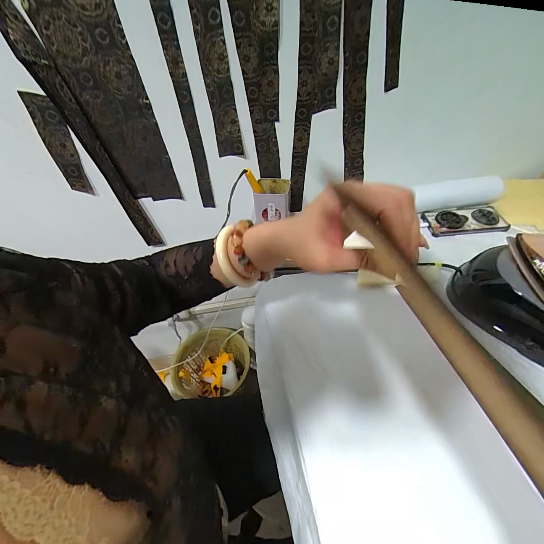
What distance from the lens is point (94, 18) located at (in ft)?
1.238

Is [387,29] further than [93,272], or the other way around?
[387,29]

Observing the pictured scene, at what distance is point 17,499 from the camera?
0.145 meters

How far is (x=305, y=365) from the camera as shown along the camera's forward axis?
432 millimetres

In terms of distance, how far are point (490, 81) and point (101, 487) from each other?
31.42 inches

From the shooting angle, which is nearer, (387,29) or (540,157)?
(387,29)

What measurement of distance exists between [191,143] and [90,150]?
18.2cm

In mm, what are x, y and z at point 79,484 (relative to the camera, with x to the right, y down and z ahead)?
(-124, 137, 176)

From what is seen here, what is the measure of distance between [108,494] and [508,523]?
416 millimetres

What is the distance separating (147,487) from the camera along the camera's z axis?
0.213 metres

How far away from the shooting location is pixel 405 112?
537mm

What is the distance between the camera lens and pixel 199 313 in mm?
917

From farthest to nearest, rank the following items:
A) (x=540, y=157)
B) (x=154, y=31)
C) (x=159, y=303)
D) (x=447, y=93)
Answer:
(x=540, y=157), (x=447, y=93), (x=154, y=31), (x=159, y=303)

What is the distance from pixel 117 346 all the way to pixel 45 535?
0.450 ft

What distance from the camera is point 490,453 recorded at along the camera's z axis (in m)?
0.338

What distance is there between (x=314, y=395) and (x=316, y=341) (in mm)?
85

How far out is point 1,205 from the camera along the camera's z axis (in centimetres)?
56.9

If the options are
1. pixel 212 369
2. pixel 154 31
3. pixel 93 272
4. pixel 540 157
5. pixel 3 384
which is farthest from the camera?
pixel 212 369

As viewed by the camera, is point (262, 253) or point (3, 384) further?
point (262, 253)

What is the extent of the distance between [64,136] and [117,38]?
0.188m

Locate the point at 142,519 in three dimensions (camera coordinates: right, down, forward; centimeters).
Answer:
(-9.5, 18.2, 20.1)

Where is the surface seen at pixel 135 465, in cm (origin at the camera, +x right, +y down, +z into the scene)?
(-10.7, 15.1, 21.3)

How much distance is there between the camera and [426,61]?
18.14 inches
